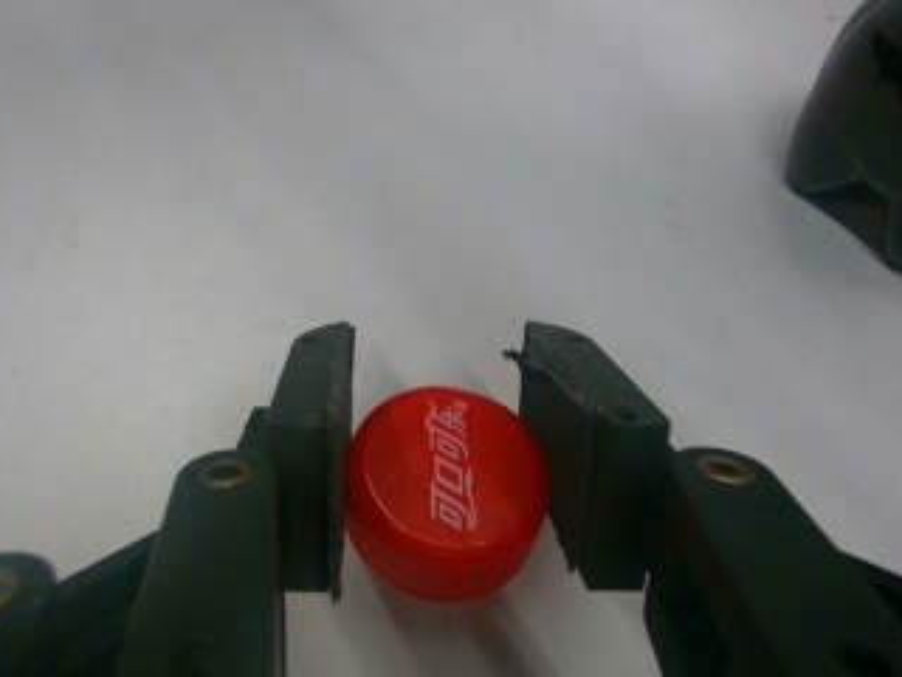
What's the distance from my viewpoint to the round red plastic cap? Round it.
7 centimetres
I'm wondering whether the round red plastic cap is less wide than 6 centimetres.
yep
